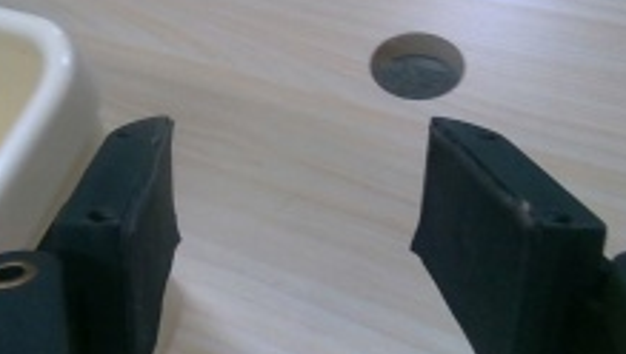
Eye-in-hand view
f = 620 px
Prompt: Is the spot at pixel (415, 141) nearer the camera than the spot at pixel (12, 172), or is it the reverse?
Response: the spot at pixel (12, 172)

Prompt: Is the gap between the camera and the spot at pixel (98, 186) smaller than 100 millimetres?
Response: yes

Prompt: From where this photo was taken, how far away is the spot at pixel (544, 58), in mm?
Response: roughly 340 millimetres

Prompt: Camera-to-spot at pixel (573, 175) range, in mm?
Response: roughly 300 millimetres

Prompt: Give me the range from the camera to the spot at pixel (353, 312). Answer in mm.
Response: roughly 270 millimetres

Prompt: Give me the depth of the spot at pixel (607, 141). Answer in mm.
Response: roughly 310 millimetres

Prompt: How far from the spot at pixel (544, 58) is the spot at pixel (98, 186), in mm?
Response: roughly 309 millimetres

